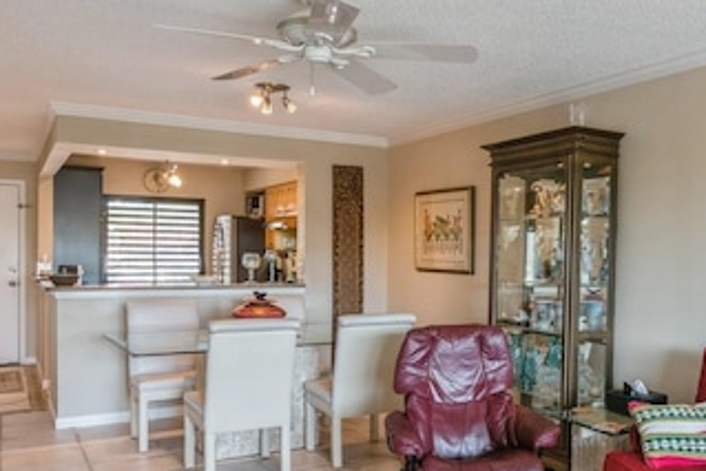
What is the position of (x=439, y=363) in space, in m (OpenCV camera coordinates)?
(0.46, 0.67, 3.76)

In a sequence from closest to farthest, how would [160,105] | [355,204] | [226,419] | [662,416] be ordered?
[662,416], [226,419], [160,105], [355,204]

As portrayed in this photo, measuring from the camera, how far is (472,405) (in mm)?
3718

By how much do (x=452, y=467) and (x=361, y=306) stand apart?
152 inches

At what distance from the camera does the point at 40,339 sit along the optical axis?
7.85 meters

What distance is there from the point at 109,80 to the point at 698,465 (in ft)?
13.9

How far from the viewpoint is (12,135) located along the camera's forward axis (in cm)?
780

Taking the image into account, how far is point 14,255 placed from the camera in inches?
366

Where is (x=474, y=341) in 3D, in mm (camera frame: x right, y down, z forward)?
(658, 572, 3835)

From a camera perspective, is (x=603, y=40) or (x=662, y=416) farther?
(x=603, y=40)

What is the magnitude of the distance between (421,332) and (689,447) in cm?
150

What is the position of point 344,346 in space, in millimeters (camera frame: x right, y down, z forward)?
(-40, 709, 4684)

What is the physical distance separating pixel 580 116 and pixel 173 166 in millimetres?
5905

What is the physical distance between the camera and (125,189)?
950 cm

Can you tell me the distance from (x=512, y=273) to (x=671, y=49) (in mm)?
1769

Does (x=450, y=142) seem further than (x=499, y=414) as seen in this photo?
Yes

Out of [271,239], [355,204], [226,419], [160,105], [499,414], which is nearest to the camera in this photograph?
[499,414]

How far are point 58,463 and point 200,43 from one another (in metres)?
2.86

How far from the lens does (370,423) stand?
5424mm

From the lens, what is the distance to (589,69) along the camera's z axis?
4.23 metres

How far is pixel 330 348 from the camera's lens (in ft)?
17.7

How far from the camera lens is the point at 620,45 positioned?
372cm

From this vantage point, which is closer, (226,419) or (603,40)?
(603,40)
